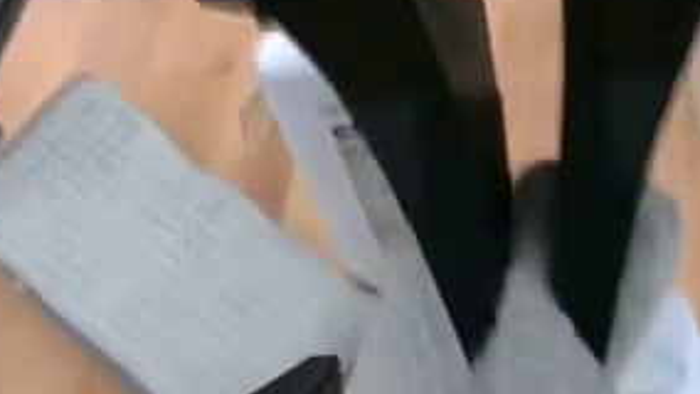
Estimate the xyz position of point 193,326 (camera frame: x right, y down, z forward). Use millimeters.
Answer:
(-61, 52, 329)

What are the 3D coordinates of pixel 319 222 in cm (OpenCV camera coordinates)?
(-1.2, 1.2, 36.9)

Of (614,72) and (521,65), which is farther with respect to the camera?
(521,65)

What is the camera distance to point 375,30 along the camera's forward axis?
0.100m

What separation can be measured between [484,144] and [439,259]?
0.058 ft

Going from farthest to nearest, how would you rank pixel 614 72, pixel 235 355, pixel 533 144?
pixel 533 144 > pixel 235 355 > pixel 614 72

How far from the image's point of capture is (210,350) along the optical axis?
31.9 centimetres

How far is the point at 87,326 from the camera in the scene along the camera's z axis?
34.1cm

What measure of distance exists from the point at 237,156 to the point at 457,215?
0.302 m

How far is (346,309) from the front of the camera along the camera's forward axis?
316 millimetres

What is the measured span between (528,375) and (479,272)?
0.65 inches

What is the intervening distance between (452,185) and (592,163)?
0.062 ft

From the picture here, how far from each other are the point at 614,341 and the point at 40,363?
1.020 feet

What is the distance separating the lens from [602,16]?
0.090 meters

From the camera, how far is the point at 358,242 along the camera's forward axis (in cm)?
29.6

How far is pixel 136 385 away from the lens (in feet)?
1.052

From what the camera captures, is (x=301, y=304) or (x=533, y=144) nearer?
(x=301, y=304)

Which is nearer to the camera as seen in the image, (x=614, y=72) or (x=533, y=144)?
(x=614, y=72)

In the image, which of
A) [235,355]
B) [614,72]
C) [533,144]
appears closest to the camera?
[614,72]

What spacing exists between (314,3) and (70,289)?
0.285 metres

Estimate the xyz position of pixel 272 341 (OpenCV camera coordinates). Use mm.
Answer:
(-29, 57, 316)

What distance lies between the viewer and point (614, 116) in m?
0.094

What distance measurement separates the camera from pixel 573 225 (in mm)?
101
